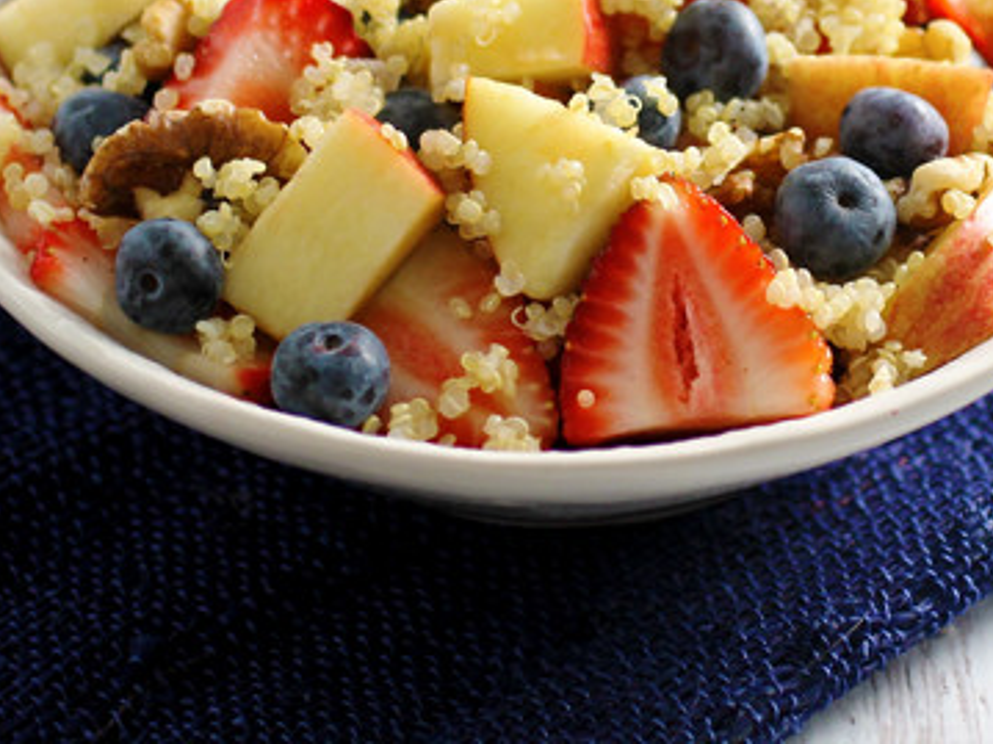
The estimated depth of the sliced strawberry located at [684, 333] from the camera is 34.2 cm.
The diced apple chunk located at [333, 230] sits 34.8 cm from the camera.
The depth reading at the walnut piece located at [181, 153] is 35.5 cm.
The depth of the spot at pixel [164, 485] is 38.6 cm.
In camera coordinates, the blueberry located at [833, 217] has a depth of 35.0 cm.
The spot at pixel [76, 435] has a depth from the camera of 39.1 cm.
